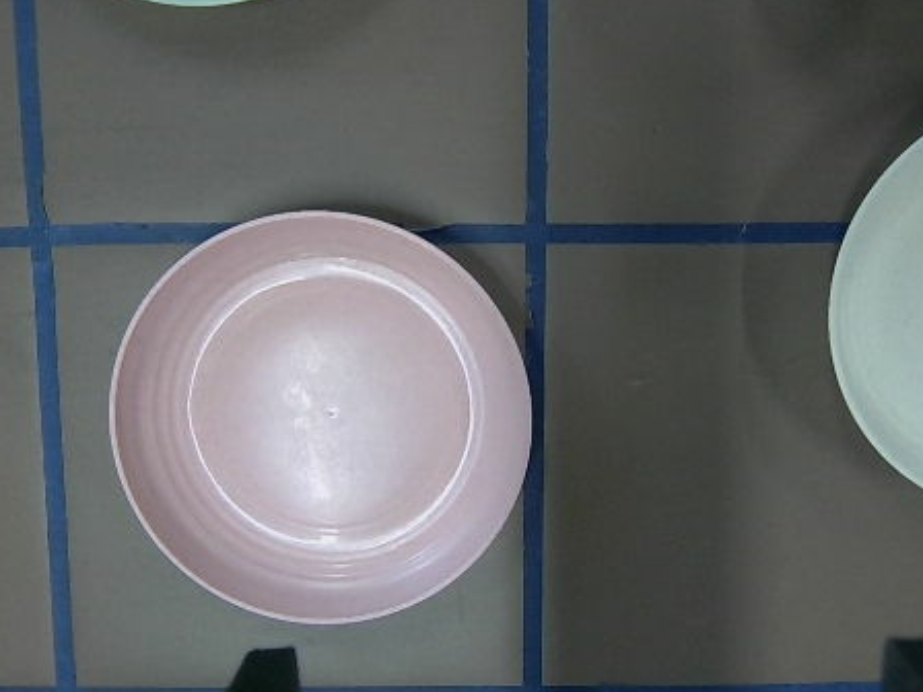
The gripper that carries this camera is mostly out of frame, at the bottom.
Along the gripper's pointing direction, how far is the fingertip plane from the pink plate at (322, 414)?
Around 322 mm to go.

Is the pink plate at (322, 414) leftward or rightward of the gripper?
That's left.

